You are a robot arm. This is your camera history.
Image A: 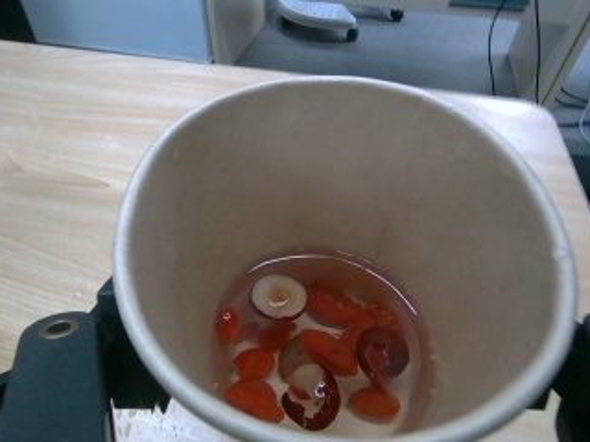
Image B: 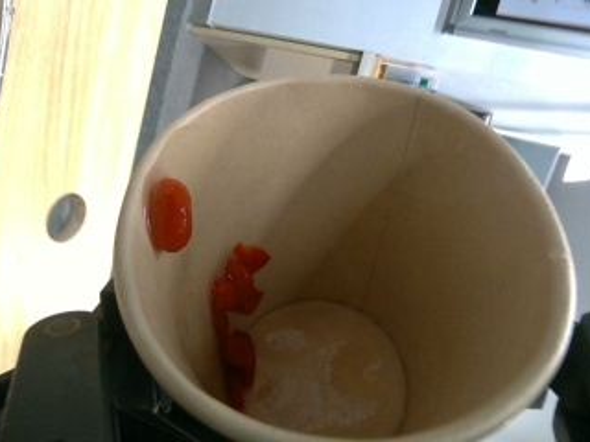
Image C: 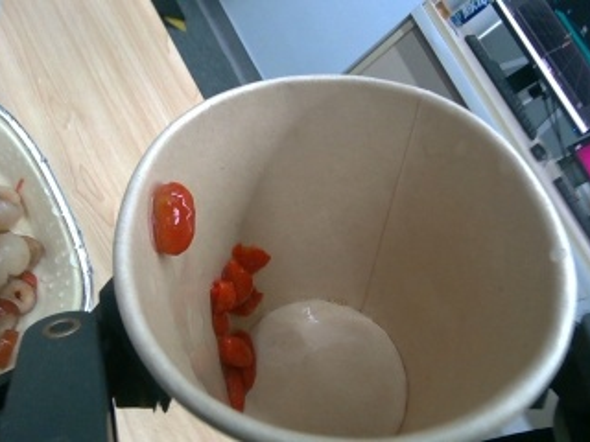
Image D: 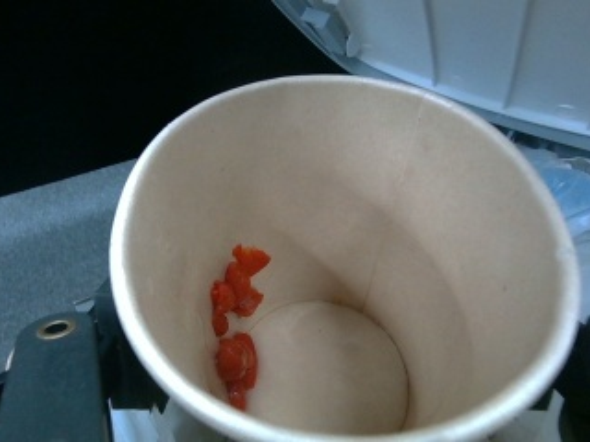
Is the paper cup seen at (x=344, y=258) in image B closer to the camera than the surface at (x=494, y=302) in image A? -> no
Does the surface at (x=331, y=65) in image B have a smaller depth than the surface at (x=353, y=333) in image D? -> no
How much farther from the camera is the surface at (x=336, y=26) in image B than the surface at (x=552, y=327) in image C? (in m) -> 1.308 m
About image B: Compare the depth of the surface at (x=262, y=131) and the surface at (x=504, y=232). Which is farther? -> the surface at (x=262, y=131)
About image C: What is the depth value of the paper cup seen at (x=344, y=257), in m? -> roughly 0.159 m
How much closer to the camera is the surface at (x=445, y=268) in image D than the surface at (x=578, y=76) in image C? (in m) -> 1.321 m
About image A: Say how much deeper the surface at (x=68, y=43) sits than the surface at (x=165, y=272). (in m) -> roughly 1.494 m
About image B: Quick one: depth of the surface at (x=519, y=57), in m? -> roughly 1.272 m
